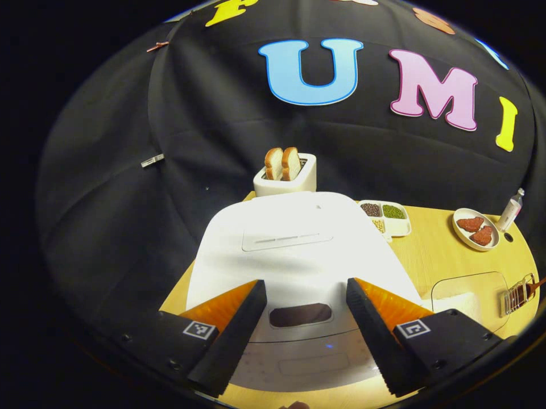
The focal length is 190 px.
camera range to the spot at pixel x=203, y=144:
641 mm
the spot at pixel x=364, y=122 range from camera:
452 mm
the spot at pixel x=315, y=106 range from camera:
474 mm
